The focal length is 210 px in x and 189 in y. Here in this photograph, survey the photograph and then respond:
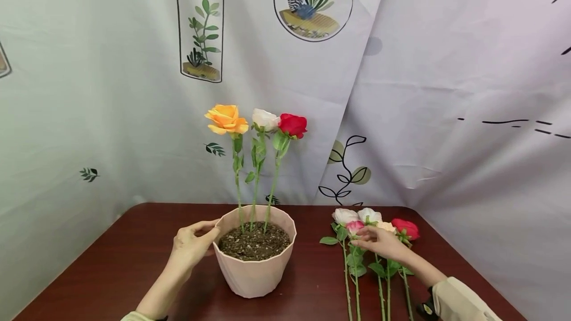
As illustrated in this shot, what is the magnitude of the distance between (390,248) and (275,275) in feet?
0.784

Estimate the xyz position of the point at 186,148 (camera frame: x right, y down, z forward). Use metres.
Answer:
(-0.307, -0.041, 0.607)

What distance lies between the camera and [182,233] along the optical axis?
372mm

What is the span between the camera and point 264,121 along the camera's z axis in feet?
1.540

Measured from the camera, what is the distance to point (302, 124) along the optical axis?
1.595ft

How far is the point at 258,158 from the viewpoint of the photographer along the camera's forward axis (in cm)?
49.6

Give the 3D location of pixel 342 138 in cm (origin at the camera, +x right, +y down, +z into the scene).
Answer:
(16.4, -7.8, 64.7)

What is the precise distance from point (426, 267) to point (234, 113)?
48.9 cm

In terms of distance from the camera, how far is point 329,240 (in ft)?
1.942

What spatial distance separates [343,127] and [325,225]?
34.6 cm

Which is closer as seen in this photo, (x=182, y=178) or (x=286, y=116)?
(x=286, y=116)

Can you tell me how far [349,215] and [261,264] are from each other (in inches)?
14.61

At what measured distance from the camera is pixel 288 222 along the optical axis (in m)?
0.475

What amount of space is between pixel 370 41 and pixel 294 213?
58.9cm

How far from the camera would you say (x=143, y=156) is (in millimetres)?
613

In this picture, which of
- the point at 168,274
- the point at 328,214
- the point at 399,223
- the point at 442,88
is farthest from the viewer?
the point at 328,214

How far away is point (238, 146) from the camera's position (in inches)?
18.03

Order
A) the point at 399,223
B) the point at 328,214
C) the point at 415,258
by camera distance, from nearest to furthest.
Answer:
the point at 415,258, the point at 399,223, the point at 328,214

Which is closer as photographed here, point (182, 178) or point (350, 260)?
point (350, 260)

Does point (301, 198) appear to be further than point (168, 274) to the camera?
Yes

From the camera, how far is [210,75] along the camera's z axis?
0.512 meters

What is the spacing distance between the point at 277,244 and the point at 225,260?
4.98 inches

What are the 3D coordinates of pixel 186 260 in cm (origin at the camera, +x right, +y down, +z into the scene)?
(-16.8, 17.8, 33.2)
